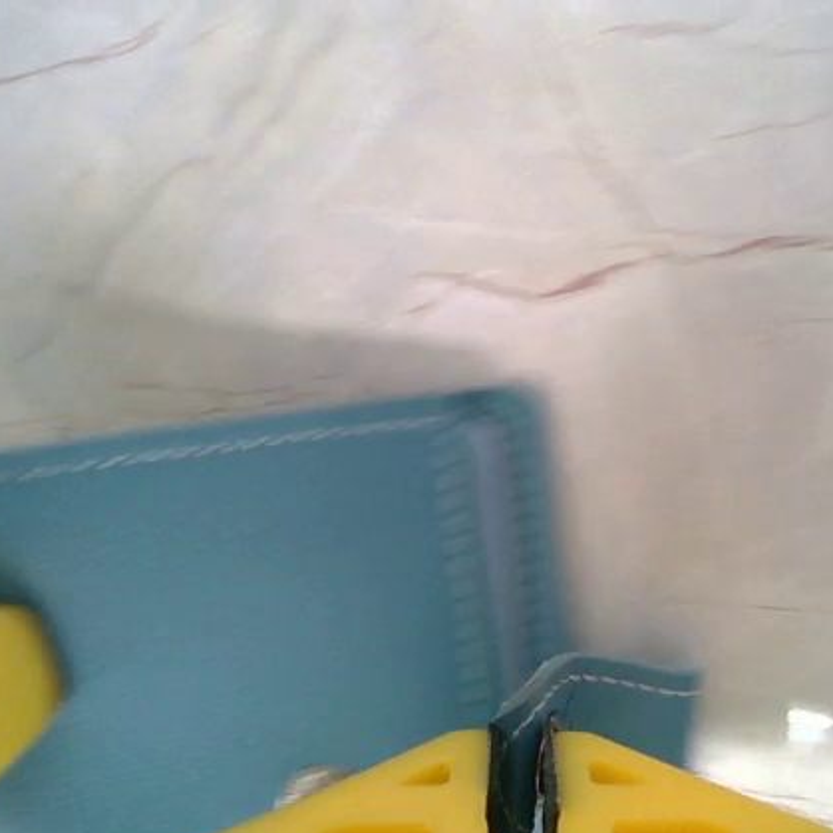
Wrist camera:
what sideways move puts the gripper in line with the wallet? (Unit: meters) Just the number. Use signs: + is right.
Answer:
-0.04
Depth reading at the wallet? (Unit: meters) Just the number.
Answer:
0.11
